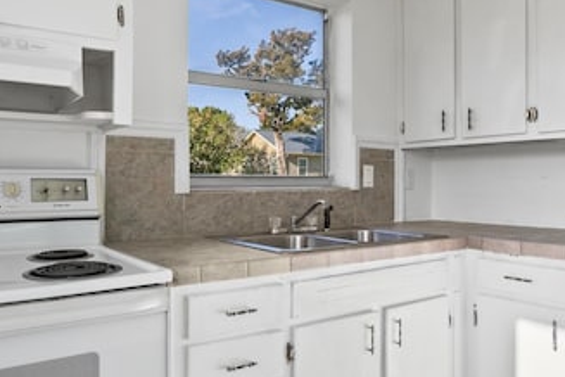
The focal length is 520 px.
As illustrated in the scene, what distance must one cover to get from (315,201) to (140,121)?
99cm

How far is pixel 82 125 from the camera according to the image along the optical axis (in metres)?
1.82

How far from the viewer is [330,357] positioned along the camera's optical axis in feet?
5.79

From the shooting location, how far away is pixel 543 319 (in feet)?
6.56

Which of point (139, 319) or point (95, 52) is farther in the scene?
point (95, 52)

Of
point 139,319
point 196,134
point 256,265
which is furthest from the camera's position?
point 196,134

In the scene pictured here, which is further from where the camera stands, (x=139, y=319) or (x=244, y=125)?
(x=244, y=125)

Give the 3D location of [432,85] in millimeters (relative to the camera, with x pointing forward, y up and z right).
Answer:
(2811, 547, 789)

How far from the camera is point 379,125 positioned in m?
2.92

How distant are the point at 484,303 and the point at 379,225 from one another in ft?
2.44

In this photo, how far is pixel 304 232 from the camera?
2432mm

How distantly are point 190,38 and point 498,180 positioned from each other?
69.8 inches

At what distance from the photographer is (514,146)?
2777 millimetres

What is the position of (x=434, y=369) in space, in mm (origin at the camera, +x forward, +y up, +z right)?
(2122, -723, 601)

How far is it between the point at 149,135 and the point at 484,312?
5.07 feet

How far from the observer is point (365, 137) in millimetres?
2848

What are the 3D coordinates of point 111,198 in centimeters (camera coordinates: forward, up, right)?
(195, -4, -66)

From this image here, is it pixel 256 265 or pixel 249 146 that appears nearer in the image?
pixel 256 265

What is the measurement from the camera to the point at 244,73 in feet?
8.29

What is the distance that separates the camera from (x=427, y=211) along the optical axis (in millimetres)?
3154

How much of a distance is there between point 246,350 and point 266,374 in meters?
0.12

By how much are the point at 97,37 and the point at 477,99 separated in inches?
72.9

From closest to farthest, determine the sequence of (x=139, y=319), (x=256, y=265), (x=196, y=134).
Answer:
1. (x=139, y=319)
2. (x=256, y=265)
3. (x=196, y=134)
